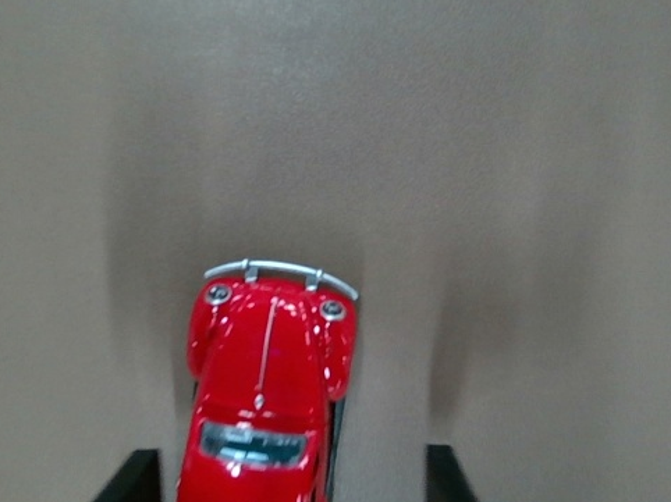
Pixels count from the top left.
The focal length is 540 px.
1. vertical gripper-frame offset to the toy at <270, 338> (cm)?
4.5 cm up.
2. distance camera the toy at <270, 338>
(Unit: cm)
13.7 cm.
3. how far left or right do the fingers have to go to be in line with the toy at <270, 338>
(Unit: cm)
0.4 cm to the left.
